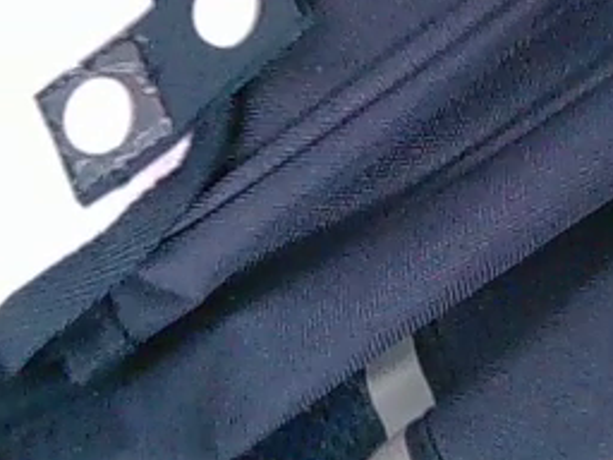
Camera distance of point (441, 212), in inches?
It's roughly 5.5 in from the lens.

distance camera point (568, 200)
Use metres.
Its depth is about 0.133 m.

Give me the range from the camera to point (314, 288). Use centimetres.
15.0 cm or so.

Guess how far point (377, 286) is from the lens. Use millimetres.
146 mm or so.

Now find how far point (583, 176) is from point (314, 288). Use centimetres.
I get 4.5 cm.

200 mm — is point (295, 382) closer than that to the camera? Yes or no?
yes

